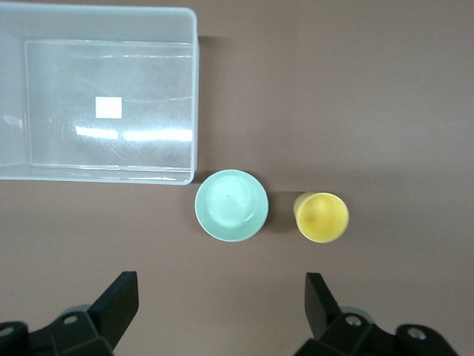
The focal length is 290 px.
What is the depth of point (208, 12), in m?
0.48
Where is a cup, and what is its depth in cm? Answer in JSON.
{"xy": [321, 213], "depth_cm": 49.6}
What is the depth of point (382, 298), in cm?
52.9
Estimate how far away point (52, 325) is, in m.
0.10
